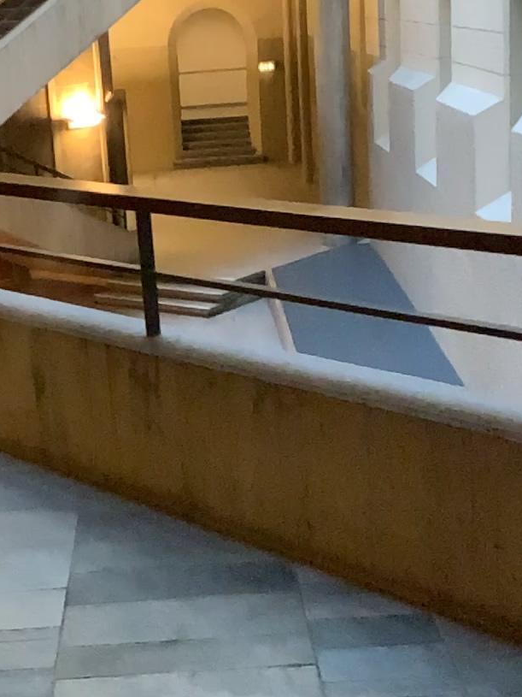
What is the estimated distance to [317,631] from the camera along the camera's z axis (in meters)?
3.26

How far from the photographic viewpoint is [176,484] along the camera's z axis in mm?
4015

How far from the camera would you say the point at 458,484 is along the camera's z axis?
327 centimetres

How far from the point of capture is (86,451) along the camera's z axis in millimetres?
4304

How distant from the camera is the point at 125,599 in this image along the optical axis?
11.3 feet

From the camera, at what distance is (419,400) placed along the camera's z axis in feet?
10.9

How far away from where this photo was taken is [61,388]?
437cm

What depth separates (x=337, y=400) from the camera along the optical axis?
350 centimetres
